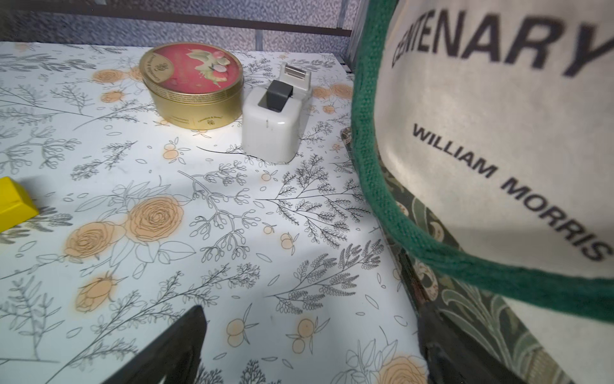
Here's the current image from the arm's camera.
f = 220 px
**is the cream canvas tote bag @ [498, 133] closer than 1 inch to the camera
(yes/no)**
No

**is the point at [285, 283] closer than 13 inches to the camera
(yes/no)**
Yes

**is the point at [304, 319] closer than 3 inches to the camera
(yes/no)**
No

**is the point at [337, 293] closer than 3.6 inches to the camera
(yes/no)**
No

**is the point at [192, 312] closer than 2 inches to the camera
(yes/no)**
No

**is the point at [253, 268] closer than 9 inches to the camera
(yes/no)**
Yes

